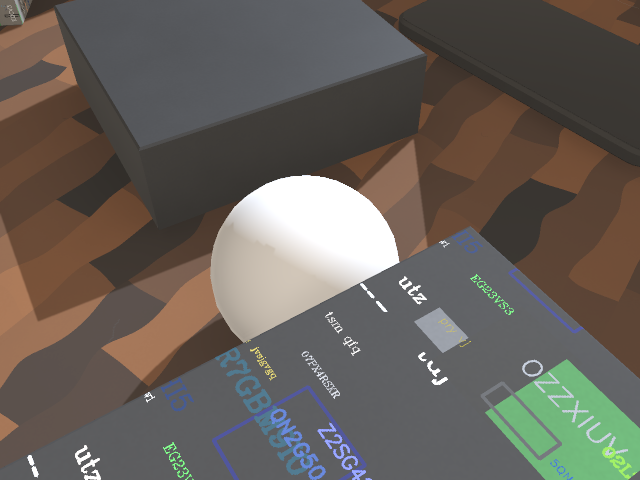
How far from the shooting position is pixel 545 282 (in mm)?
243

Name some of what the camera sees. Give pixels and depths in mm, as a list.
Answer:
- box (238,91): 254 mm

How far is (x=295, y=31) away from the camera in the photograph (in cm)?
28.2

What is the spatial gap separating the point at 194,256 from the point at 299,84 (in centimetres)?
7.4

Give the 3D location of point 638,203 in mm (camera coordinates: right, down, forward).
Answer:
(124, -14, 270)

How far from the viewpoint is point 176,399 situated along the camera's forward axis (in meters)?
0.104

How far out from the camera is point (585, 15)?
0.366m

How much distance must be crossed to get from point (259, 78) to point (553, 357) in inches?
7.07

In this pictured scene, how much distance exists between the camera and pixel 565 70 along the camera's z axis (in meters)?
0.317

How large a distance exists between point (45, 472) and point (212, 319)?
0.136 meters

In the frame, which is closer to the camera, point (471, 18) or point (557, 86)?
point (557, 86)

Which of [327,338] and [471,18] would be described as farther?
[471,18]

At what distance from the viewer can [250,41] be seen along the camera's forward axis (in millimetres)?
277

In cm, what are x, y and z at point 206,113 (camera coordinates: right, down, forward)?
(-4.0, -4.5, 24.5)

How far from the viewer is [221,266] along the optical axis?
194 millimetres

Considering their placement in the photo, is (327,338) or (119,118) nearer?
(327,338)

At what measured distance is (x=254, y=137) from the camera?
0.254 metres

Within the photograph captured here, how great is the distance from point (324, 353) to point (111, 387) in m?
0.127
